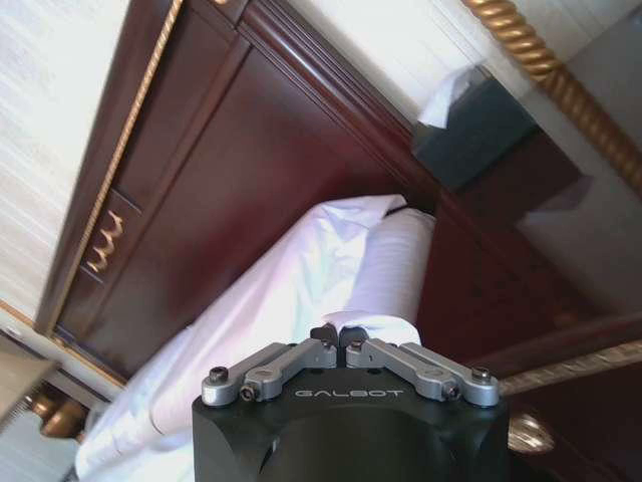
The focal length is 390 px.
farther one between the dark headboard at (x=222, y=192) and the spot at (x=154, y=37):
dark headboard at (x=222, y=192)
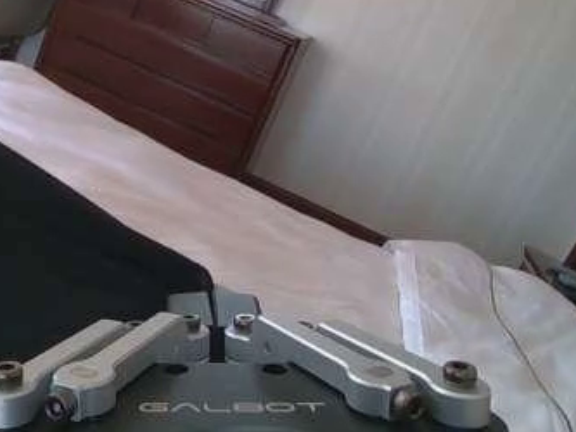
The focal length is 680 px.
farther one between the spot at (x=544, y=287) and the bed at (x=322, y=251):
spot at (x=544, y=287)
